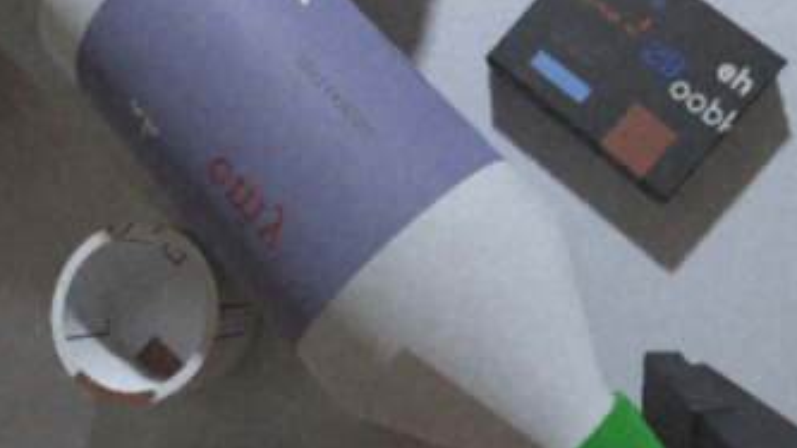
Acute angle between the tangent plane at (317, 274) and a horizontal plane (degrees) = 22 deg
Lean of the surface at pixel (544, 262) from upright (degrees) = 32 deg
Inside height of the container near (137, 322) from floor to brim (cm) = 2.6 cm
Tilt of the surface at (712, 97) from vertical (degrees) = 90 deg
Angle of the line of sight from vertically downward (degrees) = 11 deg
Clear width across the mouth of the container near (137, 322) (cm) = 3.7 cm
